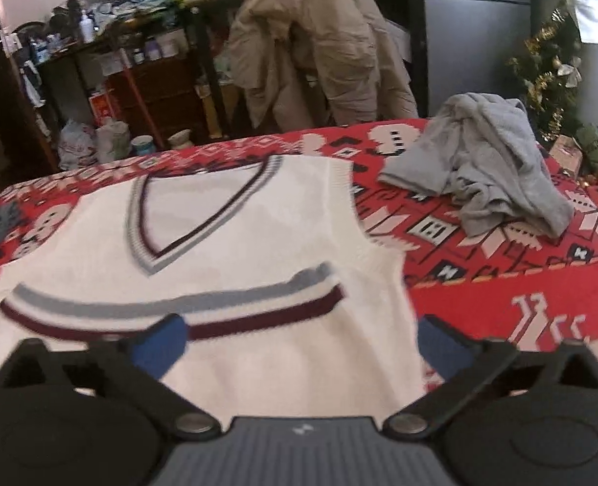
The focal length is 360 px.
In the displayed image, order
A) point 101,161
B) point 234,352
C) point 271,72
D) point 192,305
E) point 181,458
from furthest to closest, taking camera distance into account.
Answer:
point 101,161
point 271,72
point 192,305
point 234,352
point 181,458

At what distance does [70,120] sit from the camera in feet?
6.244

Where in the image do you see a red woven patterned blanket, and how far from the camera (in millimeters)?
[536,307], 220 millimeters

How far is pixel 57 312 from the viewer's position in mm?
283

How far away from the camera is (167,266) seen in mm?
318

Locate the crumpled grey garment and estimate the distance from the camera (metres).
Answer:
(478, 161), 0.321 metres

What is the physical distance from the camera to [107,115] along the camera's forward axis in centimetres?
184.8

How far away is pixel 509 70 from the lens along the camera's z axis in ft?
3.952

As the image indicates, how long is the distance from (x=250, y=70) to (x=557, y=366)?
118.5 centimetres

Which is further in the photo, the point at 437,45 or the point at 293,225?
the point at 437,45

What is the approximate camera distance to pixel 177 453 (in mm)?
49

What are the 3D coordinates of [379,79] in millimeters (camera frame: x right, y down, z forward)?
(251, -507, 1023)

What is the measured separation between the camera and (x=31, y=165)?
1.856 m

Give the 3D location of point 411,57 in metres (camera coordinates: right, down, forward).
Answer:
(0.488, -0.804, 1.372)

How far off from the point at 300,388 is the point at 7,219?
53.6cm

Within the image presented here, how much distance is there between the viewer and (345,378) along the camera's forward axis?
0.202 meters

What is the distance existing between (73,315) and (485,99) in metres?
0.491

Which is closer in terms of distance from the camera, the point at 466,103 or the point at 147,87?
the point at 466,103

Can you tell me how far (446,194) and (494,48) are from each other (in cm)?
139.0
